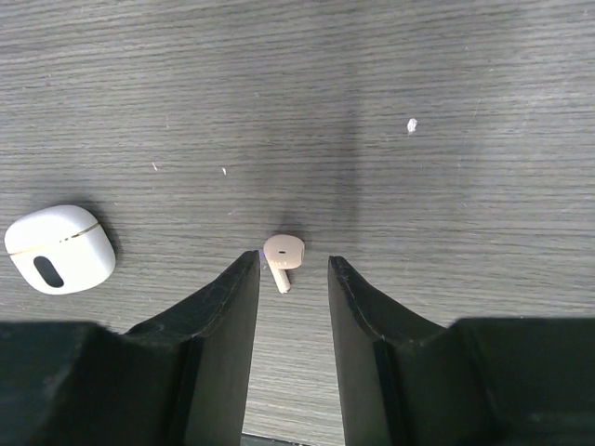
Between pixel (44, 109) and pixel (522, 102), what's closest to the camera?
(a) pixel (522, 102) (b) pixel (44, 109)
Answer: a
Less than 6 cm from the camera: is that where pixel (472, 274) is?
(a) No (b) Yes
Answer: a
the depth at pixel (371, 31)?
(a) 18.8 cm (b) 12.6 cm
Answer: b
Camera-to-pixel (184, 190) range?
(a) 24.4 cm (b) 16.9 cm (c) 35.3 cm (d) 51.0 cm
Answer: b
Tell me if pixel (202, 138) is nearer to the camera than 40 cm.
(a) Yes (b) No
Answer: a
What depth would a depth sensor at the camera report for pixel (236, 163)?
(a) 7.6 cm (b) 32.3 cm (c) 15.7 cm (d) 66.5 cm
Answer: c
Estimate, in the real 3D scene, the distance from pixel (236, 163) to pixel (202, 138).
(a) 1.8 cm (b) 3.3 cm
Answer: a
